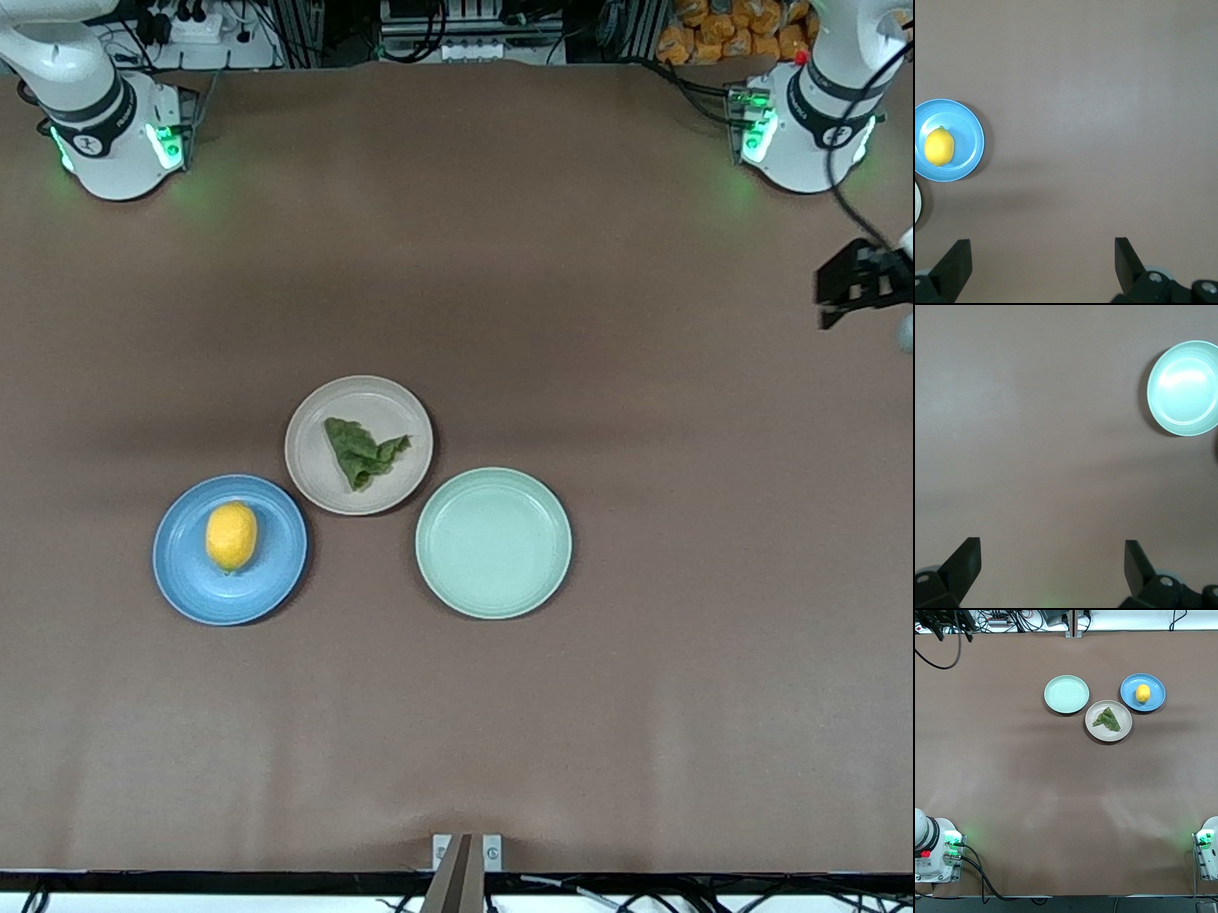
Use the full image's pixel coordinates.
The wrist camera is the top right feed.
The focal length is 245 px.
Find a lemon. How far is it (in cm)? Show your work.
Pixel: (939, 146)
Endpoints: (938, 128), (938, 166)
Size in pixels = 166 - 128 = 38 px
Physical size ~ 8.7 cm
Distance from the camera = focal length * physical size / size in pixels = 245 * 8.7 / 38 = 56.1 cm
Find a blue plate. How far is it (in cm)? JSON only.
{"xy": [966, 125], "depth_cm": 59.4}
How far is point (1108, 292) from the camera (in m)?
0.648
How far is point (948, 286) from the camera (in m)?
0.118
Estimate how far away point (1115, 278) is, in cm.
64.5
